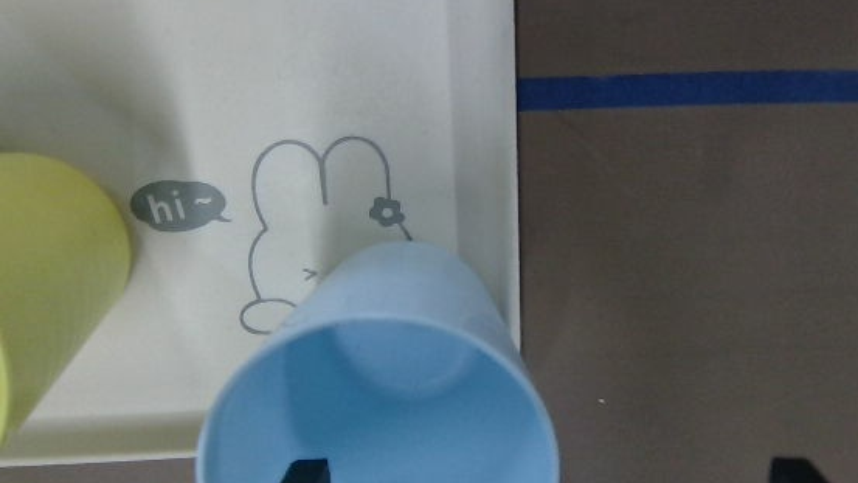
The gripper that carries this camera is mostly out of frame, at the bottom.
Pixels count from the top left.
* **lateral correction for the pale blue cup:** left
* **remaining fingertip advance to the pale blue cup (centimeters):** 8
